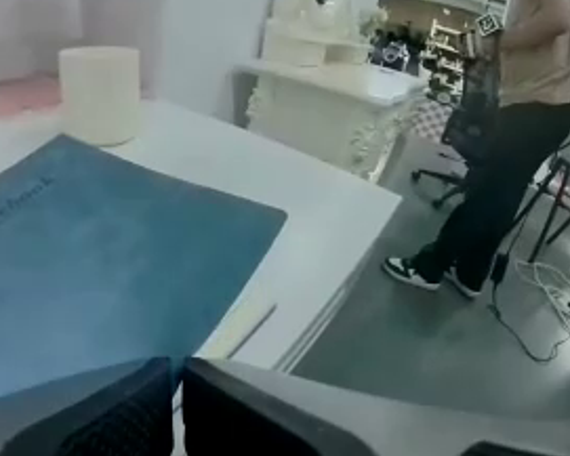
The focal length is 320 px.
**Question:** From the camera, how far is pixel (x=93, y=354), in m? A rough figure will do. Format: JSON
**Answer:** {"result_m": 0.11}

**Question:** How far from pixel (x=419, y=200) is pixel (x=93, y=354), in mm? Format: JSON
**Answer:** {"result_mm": 2373}

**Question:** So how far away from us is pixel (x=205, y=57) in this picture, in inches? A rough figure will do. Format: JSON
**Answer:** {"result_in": 30}

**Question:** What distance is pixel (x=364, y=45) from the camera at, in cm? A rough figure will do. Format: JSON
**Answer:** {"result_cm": 150}

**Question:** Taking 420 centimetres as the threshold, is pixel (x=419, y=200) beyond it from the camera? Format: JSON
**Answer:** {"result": false}

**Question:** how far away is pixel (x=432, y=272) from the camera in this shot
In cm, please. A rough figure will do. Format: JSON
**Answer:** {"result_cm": 155}

